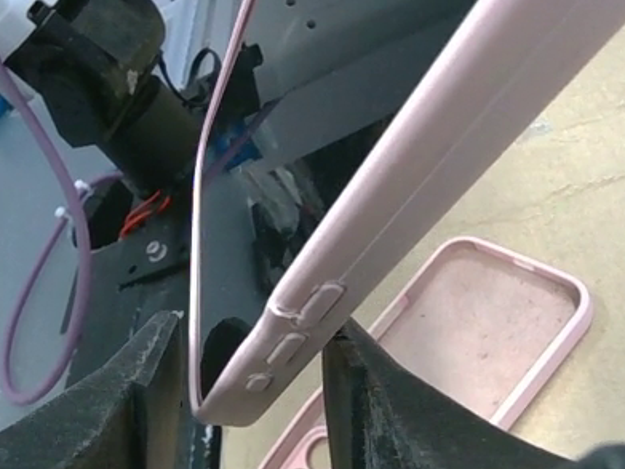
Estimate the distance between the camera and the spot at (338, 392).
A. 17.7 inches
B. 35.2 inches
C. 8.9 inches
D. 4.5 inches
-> D. 4.5 inches
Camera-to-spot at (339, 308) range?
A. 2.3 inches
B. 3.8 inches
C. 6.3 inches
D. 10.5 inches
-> B. 3.8 inches
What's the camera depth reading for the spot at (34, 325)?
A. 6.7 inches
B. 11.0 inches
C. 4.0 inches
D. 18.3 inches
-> D. 18.3 inches
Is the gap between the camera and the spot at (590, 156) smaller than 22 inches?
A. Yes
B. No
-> A. Yes
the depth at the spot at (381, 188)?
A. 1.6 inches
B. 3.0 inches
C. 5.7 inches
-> B. 3.0 inches
